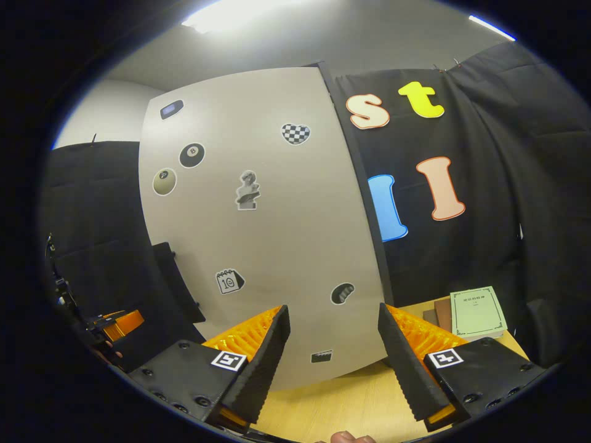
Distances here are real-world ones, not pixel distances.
Measured point to point, point [471, 332] and point [452, 213] are 54.9 centimetres apart.
Point [352, 115] lies at roughly 69.7 centimetres from the camera.
Point [437, 243] and point [365, 101] sit about 77.9 centimetres from each other.
